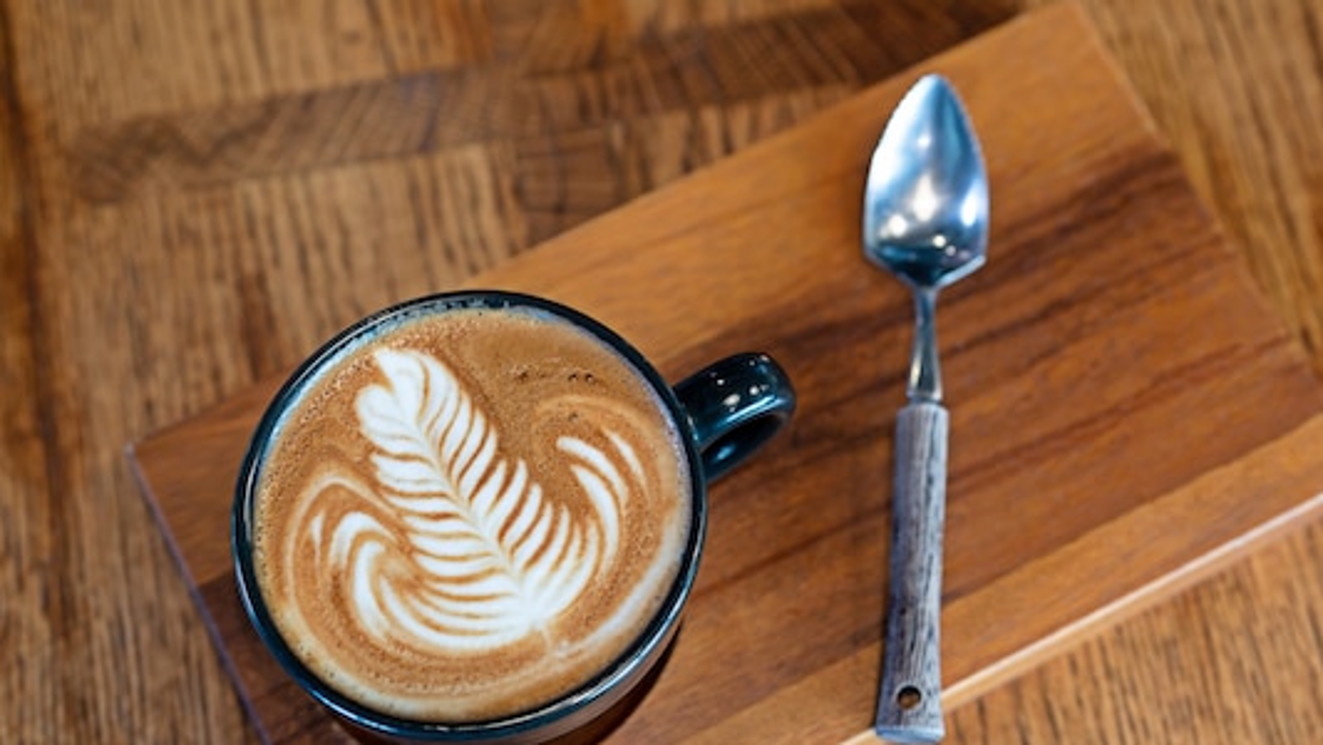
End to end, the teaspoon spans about 14.9cm.
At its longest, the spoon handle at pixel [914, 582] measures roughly 7.2cm.
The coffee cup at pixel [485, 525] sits 49.9cm from the camera.
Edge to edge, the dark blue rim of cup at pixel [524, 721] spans 9.2cm.
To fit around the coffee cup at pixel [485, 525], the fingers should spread 9.4cm.
